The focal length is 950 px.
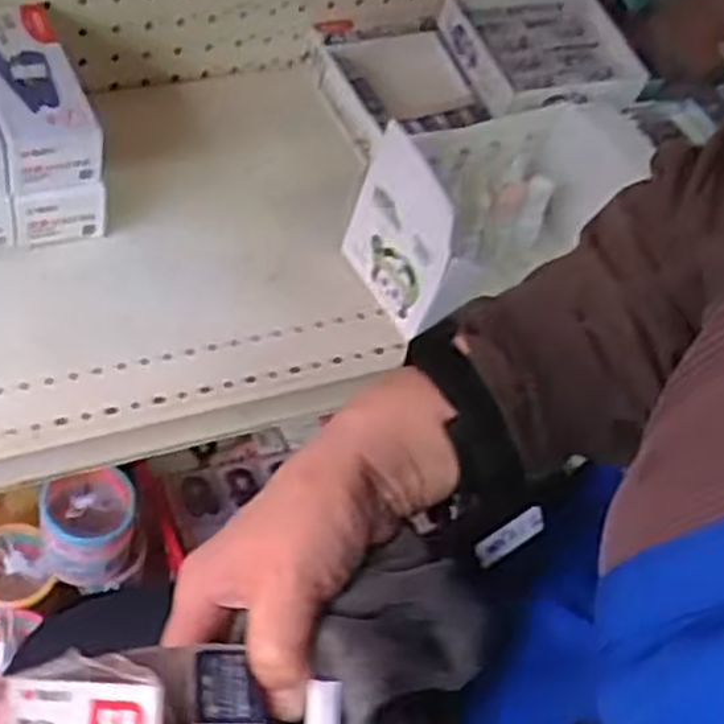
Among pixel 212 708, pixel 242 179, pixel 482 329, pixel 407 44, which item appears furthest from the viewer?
pixel 407 44

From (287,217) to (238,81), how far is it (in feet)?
0.459

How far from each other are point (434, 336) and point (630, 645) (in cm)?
17.4

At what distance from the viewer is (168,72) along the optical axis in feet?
2.424

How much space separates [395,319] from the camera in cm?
63.1

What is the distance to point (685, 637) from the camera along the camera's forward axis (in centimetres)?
24.9

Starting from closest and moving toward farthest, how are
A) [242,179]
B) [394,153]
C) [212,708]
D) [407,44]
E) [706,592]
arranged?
1. [706,592]
2. [212,708]
3. [394,153]
4. [242,179]
5. [407,44]

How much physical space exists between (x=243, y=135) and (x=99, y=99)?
0.392 ft

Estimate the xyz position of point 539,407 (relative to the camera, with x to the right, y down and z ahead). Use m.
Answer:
(0.069, 0.018, 0.393)

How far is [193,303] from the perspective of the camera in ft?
2.103

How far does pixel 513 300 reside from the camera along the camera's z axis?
0.420 meters

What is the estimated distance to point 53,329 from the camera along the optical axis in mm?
601

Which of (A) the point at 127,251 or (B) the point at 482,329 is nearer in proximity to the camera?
(B) the point at 482,329

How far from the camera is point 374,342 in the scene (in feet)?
2.056

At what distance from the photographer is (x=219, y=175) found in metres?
0.699

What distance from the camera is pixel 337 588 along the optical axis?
35.7 cm

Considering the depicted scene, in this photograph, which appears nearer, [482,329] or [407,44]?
[482,329]

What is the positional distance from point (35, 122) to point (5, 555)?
0.439m

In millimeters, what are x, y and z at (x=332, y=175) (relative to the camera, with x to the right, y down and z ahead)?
(-24, -138, 714)

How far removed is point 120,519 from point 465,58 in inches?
18.45

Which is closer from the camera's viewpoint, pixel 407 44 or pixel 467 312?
pixel 467 312

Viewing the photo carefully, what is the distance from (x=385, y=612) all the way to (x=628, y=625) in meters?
0.108

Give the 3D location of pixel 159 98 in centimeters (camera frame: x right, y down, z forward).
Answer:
(-16.2, -20.9, 75.1)
